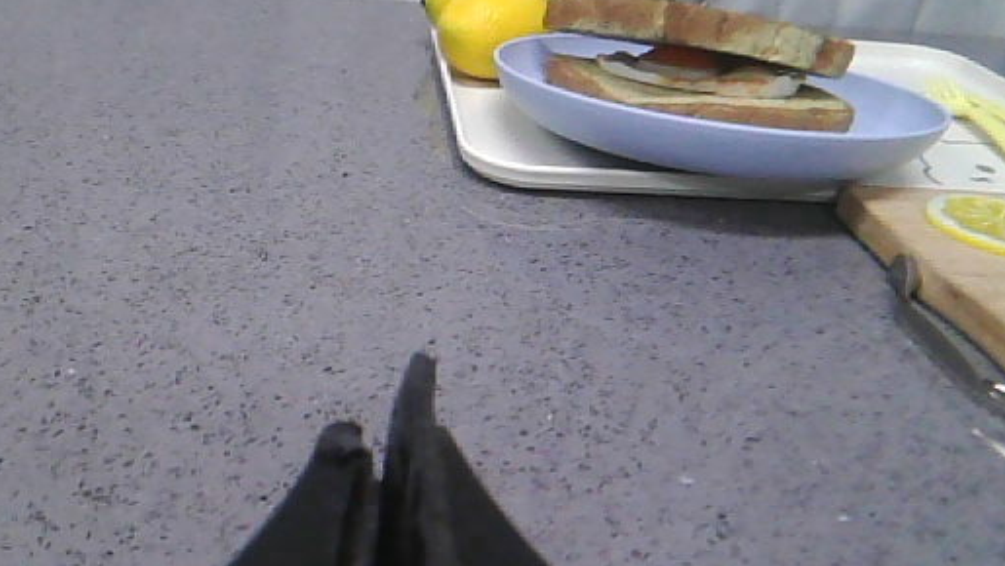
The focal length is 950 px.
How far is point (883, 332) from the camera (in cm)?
36.5
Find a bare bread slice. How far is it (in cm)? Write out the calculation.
Position in the image: (617, 16)
Edge pixels: (549, 4), (852, 54)
Apparent size = √((852 - 549)² + (54 - 4)²) = 307 px
Physical size ≈ 15.7 cm
Distance = focal length × physical size / apparent size = 950 × 15.7 / 307 = 48.6 cm
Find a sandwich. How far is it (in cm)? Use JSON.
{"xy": [726, 65], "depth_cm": 50.3}
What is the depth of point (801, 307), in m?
0.379
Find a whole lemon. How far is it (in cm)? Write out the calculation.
Position in the image: (482, 16)
Edge pixels: (440, 33), (531, 33)
Apparent size = 531 - 440 = 91 px
Physical size ≈ 5.4 cm
Distance = focal length × physical size / apparent size = 950 × 5.4 / 91 = 56.4 cm
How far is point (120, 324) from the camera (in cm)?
33.4
